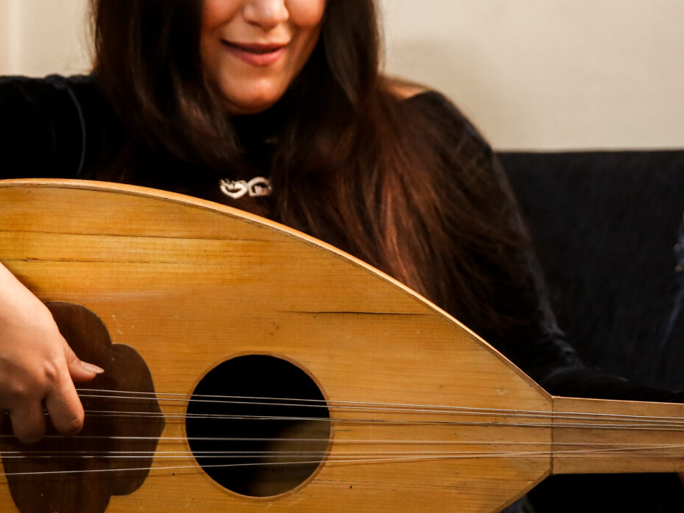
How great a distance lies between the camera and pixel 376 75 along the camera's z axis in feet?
4.46

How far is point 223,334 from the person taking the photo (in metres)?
1.05

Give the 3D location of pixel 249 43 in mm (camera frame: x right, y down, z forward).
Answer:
(-112, -258, 1271)

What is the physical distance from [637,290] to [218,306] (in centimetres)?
69

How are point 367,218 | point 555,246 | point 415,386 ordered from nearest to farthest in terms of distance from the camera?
point 415,386, point 367,218, point 555,246

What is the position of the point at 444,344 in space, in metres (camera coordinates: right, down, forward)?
(0.10, 0.09, 1.05)

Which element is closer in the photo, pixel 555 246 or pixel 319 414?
pixel 319 414

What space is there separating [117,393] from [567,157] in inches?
33.1

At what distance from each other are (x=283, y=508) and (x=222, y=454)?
0.26 ft

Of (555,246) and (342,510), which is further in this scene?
(555,246)

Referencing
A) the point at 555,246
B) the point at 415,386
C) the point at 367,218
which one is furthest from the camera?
the point at 555,246

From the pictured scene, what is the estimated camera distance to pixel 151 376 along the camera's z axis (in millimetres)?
1056

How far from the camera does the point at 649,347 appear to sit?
1.46 metres

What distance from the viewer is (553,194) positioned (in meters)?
1.59

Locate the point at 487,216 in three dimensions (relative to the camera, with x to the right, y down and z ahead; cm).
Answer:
(18, -5, 134)

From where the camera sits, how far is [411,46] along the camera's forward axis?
1.94 metres

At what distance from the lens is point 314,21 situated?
1.31 m

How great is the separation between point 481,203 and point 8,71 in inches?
52.3

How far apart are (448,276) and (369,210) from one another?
0.40 ft

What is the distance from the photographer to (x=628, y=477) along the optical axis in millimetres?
1429

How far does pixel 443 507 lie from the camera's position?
3.42 ft

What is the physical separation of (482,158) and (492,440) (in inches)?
18.4

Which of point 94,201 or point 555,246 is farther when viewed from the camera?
point 555,246
